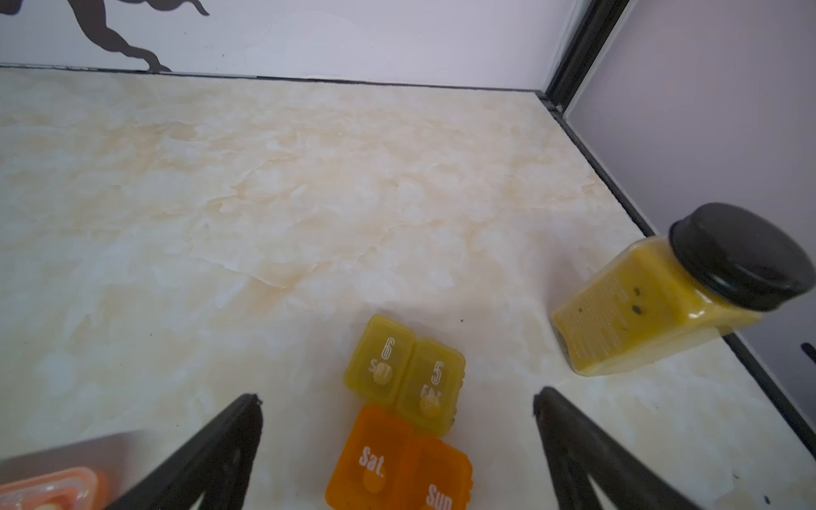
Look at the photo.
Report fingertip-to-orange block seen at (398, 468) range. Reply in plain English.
Distance from the claw tips to the orange block seen at (398, 468) is estimated at 60 mm.
